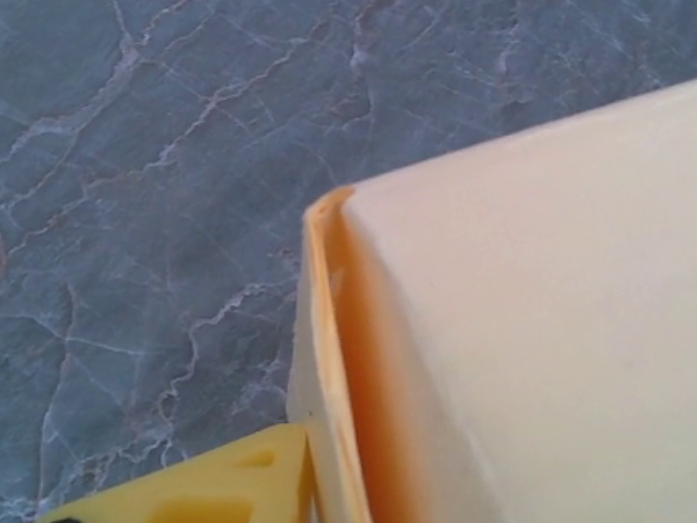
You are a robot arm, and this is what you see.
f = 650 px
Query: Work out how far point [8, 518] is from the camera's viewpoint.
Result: 13.1 centimetres
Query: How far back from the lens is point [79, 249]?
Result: 14.1 centimetres
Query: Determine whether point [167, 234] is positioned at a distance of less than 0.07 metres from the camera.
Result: no
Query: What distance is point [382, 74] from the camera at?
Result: 15.9 centimetres
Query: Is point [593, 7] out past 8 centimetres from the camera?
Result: yes
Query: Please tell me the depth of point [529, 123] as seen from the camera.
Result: 16.4 centimetres
